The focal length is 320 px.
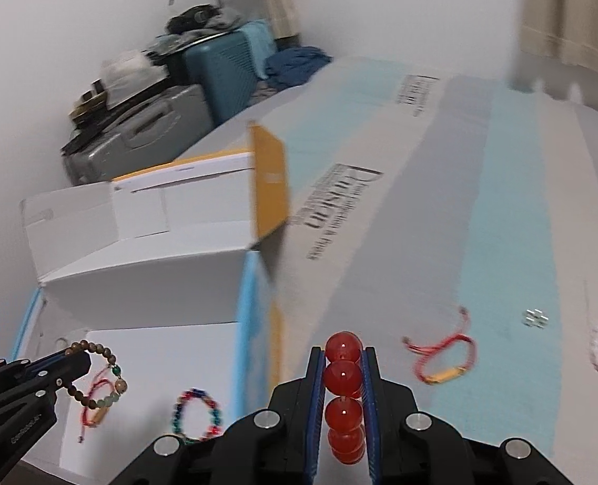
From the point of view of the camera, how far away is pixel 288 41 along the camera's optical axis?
1.133 meters

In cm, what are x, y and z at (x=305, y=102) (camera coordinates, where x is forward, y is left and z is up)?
(92.9, -1.0, 42.9)

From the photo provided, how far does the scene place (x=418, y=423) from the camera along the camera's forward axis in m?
0.066

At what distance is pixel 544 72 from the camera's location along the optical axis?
0.765 meters

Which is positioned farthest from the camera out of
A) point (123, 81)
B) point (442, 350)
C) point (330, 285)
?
point (123, 81)

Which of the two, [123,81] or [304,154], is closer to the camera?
[304,154]

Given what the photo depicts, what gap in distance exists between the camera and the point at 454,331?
1.067ft

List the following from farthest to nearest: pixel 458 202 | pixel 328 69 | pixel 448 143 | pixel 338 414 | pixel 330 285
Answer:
pixel 328 69
pixel 448 143
pixel 458 202
pixel 330 285
pixel 338 414

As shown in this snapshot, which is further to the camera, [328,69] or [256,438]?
[328,69]

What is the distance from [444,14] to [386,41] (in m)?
0.245

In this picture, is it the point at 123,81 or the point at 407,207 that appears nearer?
the point at 407,207

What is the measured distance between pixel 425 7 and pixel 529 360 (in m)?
1.133

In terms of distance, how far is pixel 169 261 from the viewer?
31.9 cm

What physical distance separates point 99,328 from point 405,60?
1216 millimetres

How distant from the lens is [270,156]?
15.08 inches

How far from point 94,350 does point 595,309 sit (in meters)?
0.564

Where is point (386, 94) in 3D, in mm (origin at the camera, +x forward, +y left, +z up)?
(877, -245, 450)

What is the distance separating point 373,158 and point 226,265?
1.419 feet

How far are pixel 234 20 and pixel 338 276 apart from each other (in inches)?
40.63

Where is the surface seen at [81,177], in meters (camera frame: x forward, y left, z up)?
(0.733, 0.601, 0.193)

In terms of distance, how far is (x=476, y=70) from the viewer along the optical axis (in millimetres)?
905

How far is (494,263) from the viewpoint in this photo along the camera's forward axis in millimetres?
387

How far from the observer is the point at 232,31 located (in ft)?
3.151
